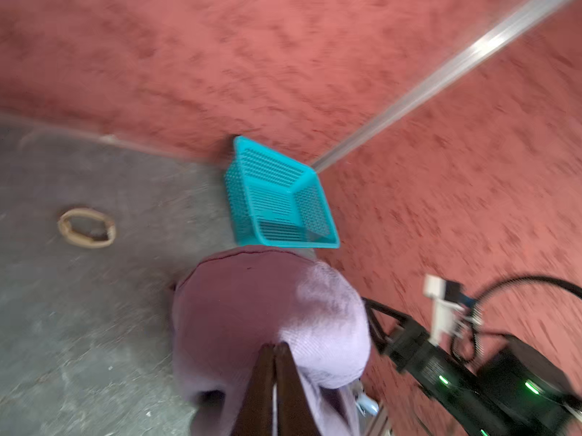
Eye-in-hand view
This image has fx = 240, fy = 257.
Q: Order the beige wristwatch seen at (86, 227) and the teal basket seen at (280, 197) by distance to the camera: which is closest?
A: The beige wristwatch.
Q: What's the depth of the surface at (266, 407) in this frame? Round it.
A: About 0.06 metres.
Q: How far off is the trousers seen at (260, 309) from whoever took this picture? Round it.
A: About 0.10 metres.
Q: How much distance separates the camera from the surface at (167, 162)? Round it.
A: About 0.52 metres.
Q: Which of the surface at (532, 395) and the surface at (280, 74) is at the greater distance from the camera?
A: The surface at (280, 74).
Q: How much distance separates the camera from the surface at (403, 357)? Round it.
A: About 0.35 metres.
